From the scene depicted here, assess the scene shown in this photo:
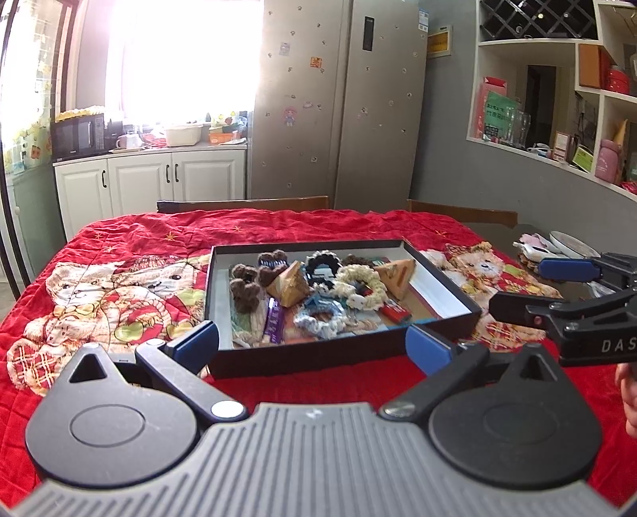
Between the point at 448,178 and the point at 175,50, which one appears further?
the point at 175,50

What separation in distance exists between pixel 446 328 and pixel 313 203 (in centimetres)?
53.4

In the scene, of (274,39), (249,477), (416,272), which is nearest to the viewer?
(249,477)

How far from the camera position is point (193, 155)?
1607mm

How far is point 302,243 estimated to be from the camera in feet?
1.50

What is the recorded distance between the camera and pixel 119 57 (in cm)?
147.5

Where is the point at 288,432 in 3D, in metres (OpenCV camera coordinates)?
(-0.006, 0.036, 0.052)

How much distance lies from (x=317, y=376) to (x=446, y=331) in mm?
158

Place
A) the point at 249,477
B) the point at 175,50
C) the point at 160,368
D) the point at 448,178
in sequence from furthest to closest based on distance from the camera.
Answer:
the point at 175,50
the point at 448,178
the point at 160,368
the point at 249,477

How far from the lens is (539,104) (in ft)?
5.86

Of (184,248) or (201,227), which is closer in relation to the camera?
(184,248)

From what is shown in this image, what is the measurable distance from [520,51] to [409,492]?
1.57 m

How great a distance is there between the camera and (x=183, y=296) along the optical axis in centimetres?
36.7

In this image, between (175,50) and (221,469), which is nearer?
(221,469)

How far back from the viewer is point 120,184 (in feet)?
5.04

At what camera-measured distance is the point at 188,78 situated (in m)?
1.75

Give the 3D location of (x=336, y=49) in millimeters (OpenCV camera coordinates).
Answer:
(103, -1000, 1210)

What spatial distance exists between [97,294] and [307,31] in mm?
1407

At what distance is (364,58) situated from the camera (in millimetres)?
1260

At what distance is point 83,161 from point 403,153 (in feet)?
6.49

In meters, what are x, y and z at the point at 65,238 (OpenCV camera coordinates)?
(-1.825, -0.107, 1.589)

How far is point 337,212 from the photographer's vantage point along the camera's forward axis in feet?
2.26

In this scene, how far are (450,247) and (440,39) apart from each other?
4.768ft
